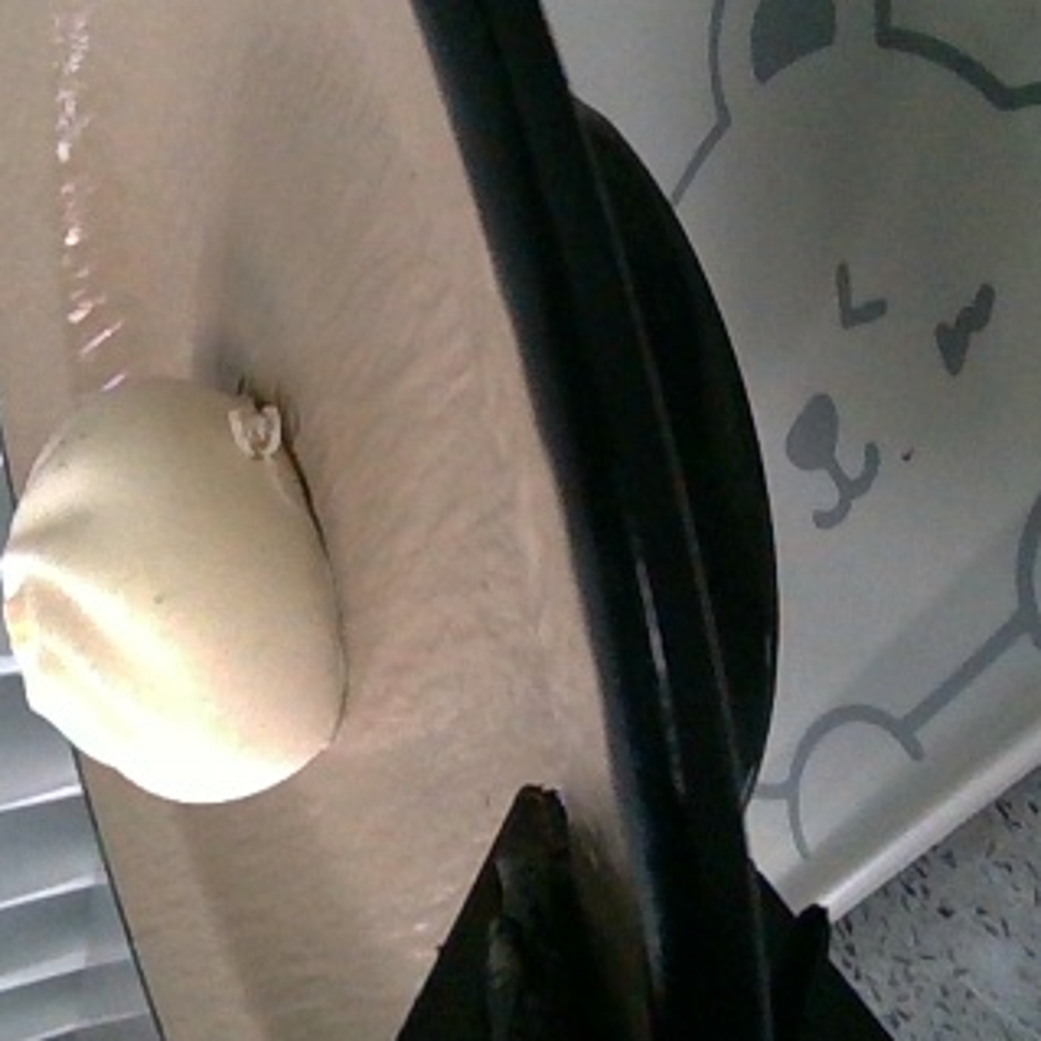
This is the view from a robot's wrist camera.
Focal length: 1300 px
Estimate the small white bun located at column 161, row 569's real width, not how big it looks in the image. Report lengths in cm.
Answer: Something like 4.0 centimeters.
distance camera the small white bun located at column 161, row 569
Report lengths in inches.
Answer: The depth is 6.1 inches.
